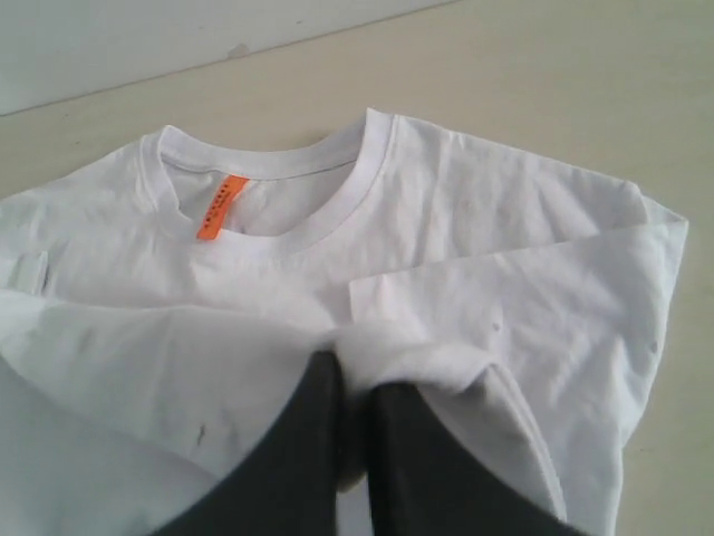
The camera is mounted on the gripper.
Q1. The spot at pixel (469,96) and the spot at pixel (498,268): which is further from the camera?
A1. The spot at pixel (469,96)

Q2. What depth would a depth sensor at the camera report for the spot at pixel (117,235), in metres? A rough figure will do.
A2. About 0.37 meters

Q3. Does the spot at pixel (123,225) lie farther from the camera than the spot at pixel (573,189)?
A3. Yes

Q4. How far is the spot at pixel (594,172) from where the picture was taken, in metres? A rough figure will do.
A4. About 0.30 meters

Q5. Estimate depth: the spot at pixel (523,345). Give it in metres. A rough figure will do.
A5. About 0.26 meters

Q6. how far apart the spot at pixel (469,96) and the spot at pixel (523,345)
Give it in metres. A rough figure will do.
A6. About 0.17 meters

